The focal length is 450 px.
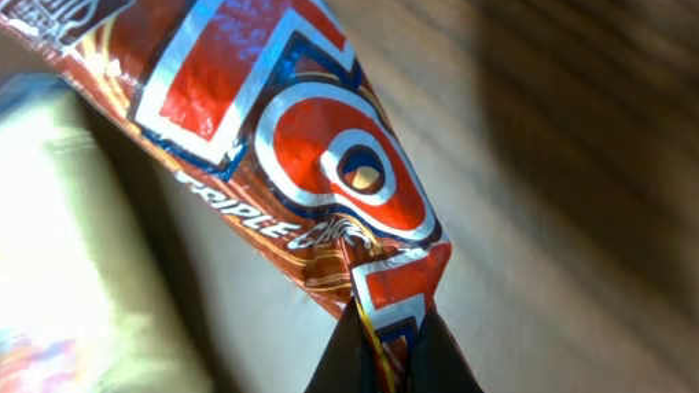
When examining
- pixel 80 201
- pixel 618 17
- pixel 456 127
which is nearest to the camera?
pixel 618 17

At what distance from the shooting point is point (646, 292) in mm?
126

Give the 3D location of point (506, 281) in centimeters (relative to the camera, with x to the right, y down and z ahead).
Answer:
(5.1, 2.7, 14.2)

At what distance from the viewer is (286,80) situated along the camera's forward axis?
0.222 feet

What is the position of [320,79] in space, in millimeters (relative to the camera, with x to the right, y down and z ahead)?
(-4, -19, 70)

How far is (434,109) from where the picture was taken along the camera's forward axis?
0.442ft

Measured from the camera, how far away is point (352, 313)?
0.084 m

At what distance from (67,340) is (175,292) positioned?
1.67 inches

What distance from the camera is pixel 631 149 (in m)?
0.116

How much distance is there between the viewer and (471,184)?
0.137 metres

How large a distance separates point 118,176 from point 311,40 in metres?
0.159

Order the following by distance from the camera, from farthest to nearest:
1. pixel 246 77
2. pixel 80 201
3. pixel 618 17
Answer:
pixel 80 201, pixel 618 17, pixel 246 77

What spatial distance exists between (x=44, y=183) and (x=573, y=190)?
196mm

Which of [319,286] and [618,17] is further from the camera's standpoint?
[618,17]

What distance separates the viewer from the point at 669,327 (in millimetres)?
126

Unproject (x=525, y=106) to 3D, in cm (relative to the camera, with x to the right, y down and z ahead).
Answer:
(5.1, -2.6, 12.4)

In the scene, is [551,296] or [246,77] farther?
[551,296]

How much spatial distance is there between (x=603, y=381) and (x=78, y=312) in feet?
0.640

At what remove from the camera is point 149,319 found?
7.37 inches

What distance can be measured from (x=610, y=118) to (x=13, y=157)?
0.219m

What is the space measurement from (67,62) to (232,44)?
25 millimetres

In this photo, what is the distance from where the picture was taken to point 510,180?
13.2 cm

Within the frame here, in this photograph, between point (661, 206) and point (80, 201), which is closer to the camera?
point (661, 206)
